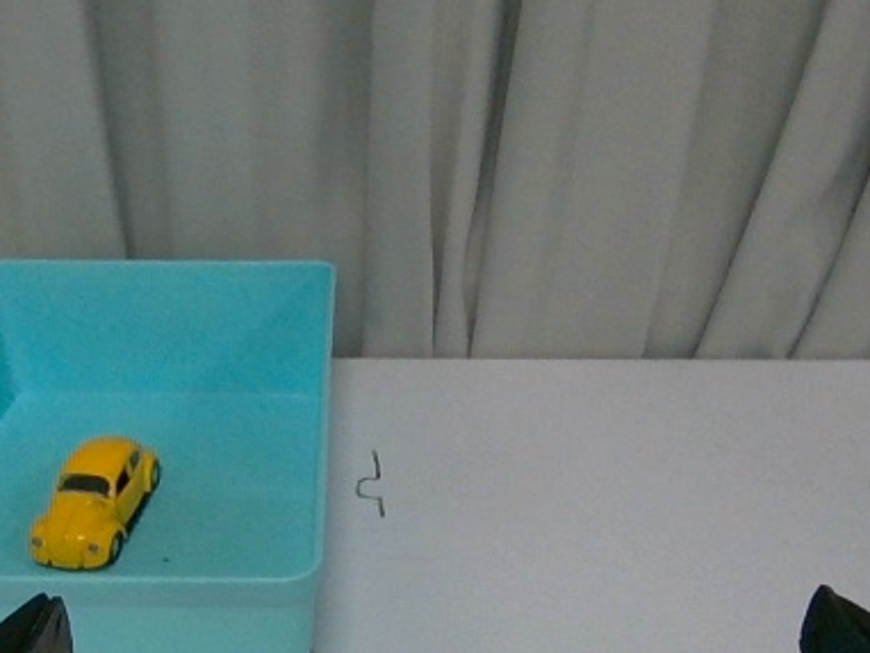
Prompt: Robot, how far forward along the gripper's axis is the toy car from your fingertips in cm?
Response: 32.1

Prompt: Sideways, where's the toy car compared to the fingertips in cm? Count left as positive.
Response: 12.9

